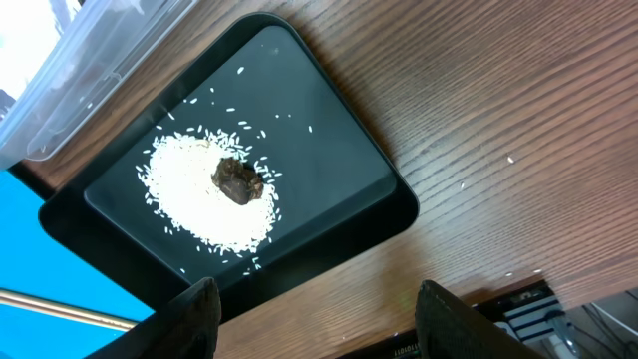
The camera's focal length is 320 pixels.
From where the picture was taken, pixel 422,264 is about 32.0 centimeters away.
From where the picture was taken, pixel 92,115 is about 25.9 centimeters away.
From where the picture was taken, pixel 159,63 is about 23.8 centimeters away.
From where the picture was taken, pixel 365,163 is about 26.7 centimeters away.
From where the picture was taken, pixel 221,242 is about 31.7 centimeters away.
From where the picture was taken, pixel 234,123 is about 25.5 centimeters away.
Seen from the camera, pixel 213,243 lies at a depth of 31.8 centimeters.
